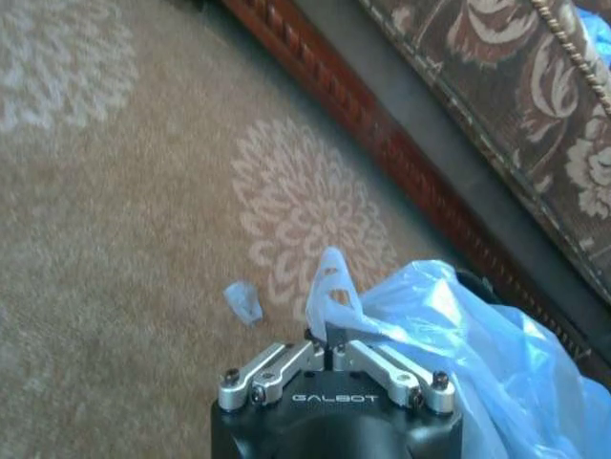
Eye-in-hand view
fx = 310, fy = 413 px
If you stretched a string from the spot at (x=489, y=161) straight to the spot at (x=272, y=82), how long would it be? about 0.494 meters
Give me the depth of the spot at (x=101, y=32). about 0.475 meters
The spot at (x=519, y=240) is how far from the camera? about 0.818 meters
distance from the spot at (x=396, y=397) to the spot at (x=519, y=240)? about 0.871 meters
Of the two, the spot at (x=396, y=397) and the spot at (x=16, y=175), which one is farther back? the spot at (x=16, y=175)
